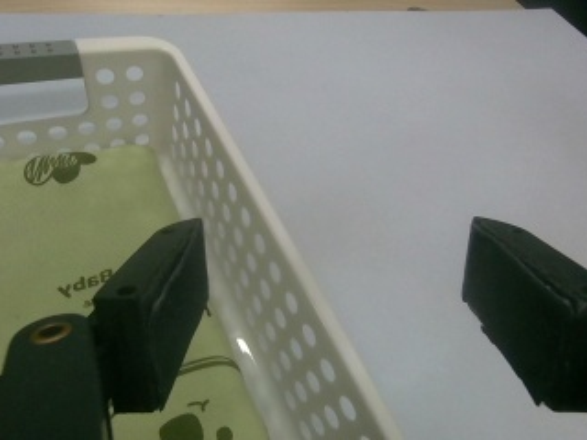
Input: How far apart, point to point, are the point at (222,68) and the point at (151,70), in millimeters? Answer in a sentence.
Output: The straight-line distance between the point at (222,68) and the point at (151,70) is 118 mm.
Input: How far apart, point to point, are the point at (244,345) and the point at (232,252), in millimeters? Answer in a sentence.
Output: The straight-line distance between the point at (244,345) and the point at (232,252) is 48 mm.
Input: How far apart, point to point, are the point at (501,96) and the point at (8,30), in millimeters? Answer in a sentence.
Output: The straight-line distance between the point at (501,96) and the point at (8,30) is 431 mm.
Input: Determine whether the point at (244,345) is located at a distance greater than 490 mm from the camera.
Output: no
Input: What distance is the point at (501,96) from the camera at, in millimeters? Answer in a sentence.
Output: The distance between the lens and the point at (501,96) is 404 mm.
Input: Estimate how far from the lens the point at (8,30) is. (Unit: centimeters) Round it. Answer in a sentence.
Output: The distance between the lens and the point at (8,30) is 28 cm.
